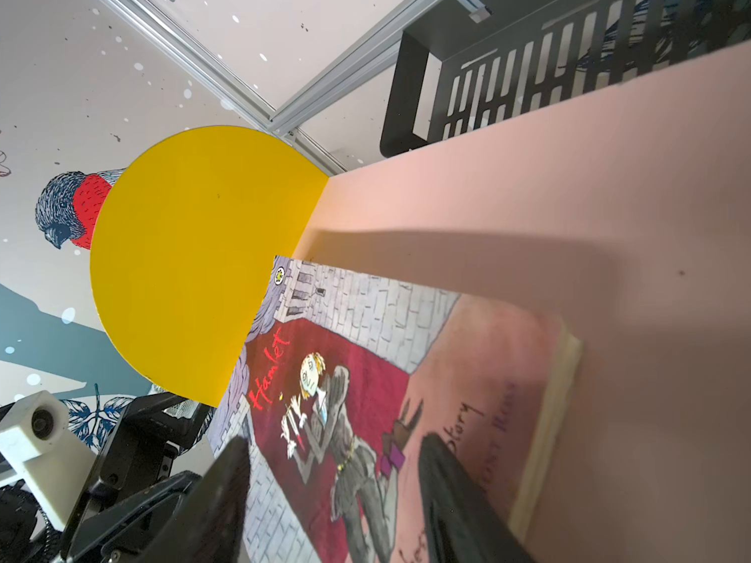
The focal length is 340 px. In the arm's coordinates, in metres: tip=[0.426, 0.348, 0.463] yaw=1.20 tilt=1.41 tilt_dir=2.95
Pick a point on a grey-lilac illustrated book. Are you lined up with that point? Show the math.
Grey-lilac illustrated book: at (350, 379)
Spot straight below the gripper: (402, 479)
Offset right in the picture: about -0.018 m
Offset up in the picture: about 0.040 m
Picture right, in the arm's axes = (cos(yaw), sin(yaw)) = (cos(1.20), sin(1.20)) = (0.362, 0.932)
Picture up, in the arm's axes = (-sin(yaw), cos(yaw)) = (-0.932, 0.362)
Move = offset right * picture right + offset up * picture up = -0.018 * (0.362, 0.932) + 0.040 * (-0.932, 0.362) = (-0.044, -0.002) m
Goal = tip + move = (0.426, 0.348) + (-0.044, -0.002) = (0.382, 0.346) m
Distance to move = sqrt((-0.044)^2 + (-0.002)^2) = 0.044 m
Lined up (within 0.02 m)? 0.044 >= 0.02, so no
